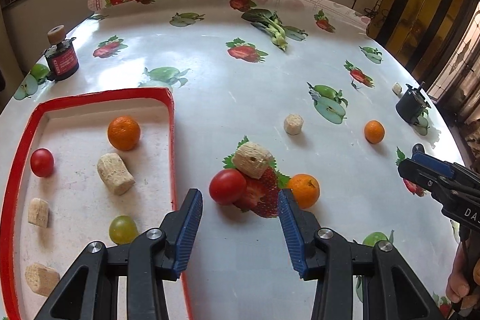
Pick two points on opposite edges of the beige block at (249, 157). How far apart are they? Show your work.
Actual span ≈ 3.4 cm
Endpoints: (236, 150), (267, 168)
Apparent span = √((267 − 236)² + (168 − 150)²) = 36 px
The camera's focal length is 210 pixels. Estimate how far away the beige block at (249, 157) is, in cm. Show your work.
Distance = focal length × actual span / apparent span = 210 × 3.4 / 36 = 19.8 cm
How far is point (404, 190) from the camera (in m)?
0.236
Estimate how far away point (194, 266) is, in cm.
15.4
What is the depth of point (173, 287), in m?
0.138
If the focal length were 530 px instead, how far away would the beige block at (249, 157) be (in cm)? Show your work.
Distance = focal length × actual span / apparent span = 530 × 3.4 / 36 = 50.1 cm
